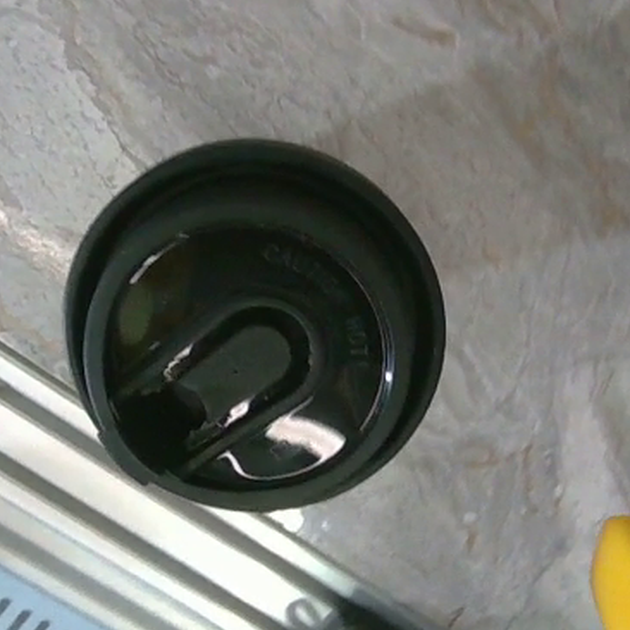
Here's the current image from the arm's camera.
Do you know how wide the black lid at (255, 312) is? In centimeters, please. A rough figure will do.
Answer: ~8 centimeters.
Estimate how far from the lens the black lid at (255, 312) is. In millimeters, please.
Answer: ~140 millimeters.
